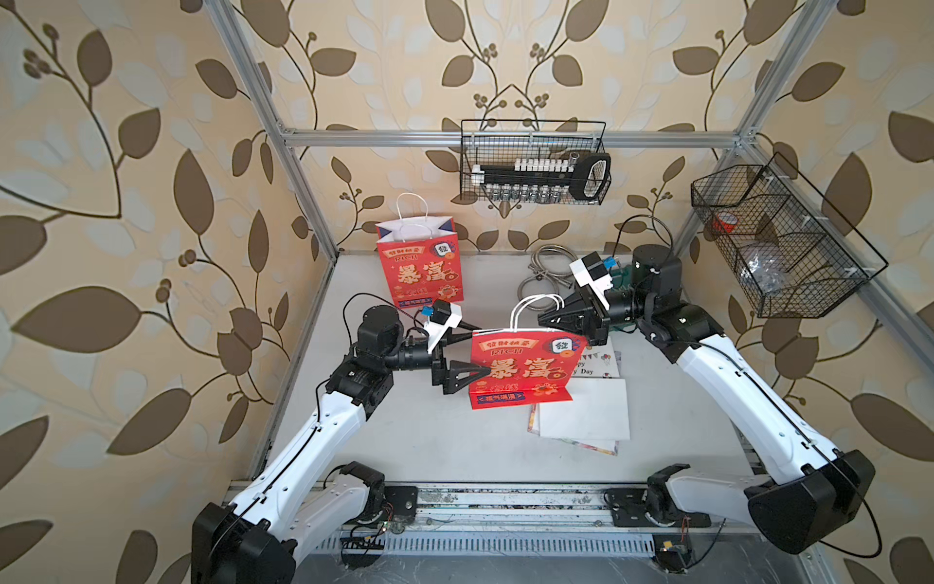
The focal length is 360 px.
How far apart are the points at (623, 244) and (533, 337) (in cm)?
77.4
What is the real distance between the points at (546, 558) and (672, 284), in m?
0.582
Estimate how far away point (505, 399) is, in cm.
74.0
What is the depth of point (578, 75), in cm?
83.0
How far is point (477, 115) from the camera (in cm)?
90.2
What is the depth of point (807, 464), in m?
0.395
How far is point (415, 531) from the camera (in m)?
0.729
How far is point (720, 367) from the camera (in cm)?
47.3
